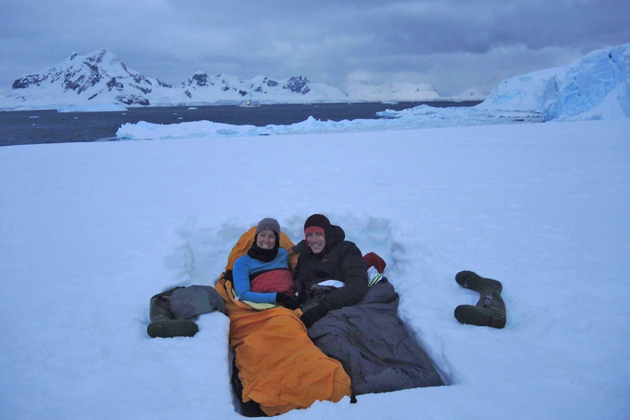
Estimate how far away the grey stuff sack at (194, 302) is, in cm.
269.9
